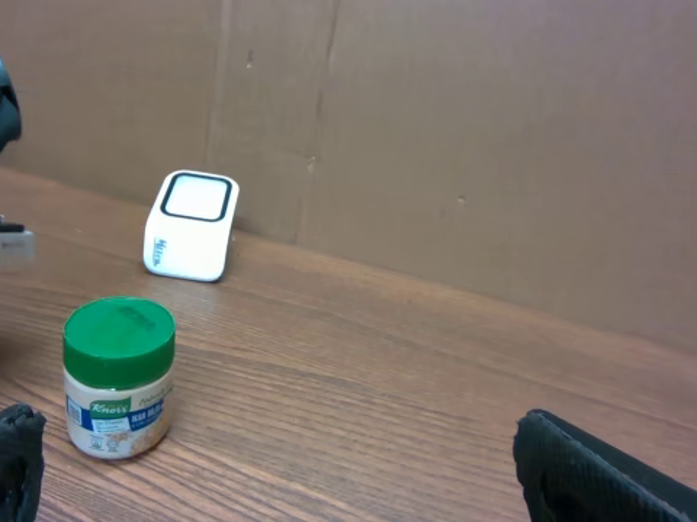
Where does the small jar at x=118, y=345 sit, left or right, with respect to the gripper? left
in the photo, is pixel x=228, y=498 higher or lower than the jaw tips lower
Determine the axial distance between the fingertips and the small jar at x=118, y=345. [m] 0.149 m
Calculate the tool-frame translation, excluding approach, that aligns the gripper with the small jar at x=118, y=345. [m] 0.098 m to the left, then 0.084 m down
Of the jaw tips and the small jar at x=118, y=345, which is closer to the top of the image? the small jar at x=118, y=345
